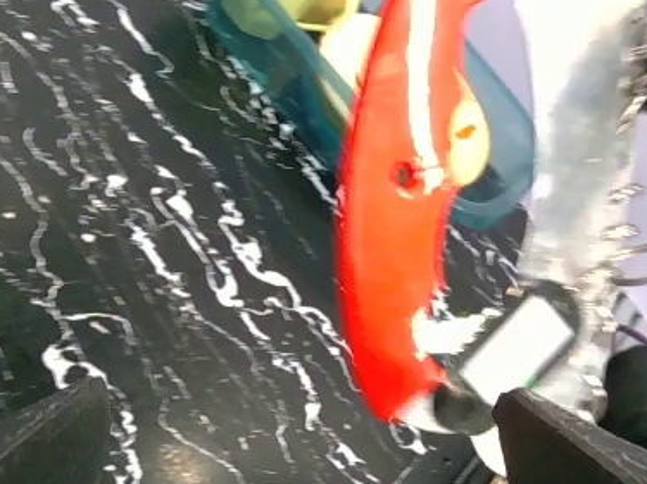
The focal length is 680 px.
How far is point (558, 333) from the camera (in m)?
0.18
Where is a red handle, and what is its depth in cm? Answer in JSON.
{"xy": [399, 193], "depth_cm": 15.5}
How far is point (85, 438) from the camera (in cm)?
13.9
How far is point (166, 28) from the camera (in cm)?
57.6
